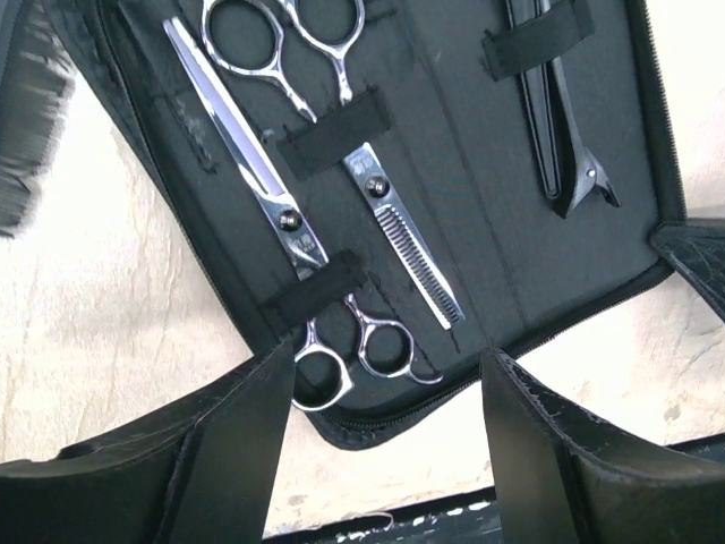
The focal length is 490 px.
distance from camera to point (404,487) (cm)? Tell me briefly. The photo places point (404,487) at a depth of 24.4cm.
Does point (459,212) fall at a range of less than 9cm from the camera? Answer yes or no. No.
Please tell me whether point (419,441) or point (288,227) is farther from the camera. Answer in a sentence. Of point (419,441) and point (288,227), the camera is farther from point (419,441).
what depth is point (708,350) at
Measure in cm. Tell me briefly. Point (708,350) is at a depth of 26.5cm.
